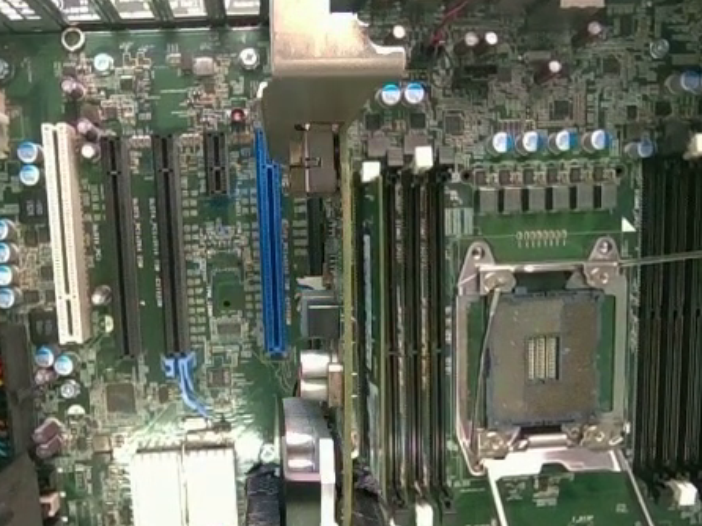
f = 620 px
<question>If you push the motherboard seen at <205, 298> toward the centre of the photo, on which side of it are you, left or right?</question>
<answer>left</answer>
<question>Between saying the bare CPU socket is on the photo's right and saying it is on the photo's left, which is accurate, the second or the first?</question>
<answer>the first</answer>
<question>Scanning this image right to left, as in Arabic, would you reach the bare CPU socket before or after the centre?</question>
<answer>before</answer>
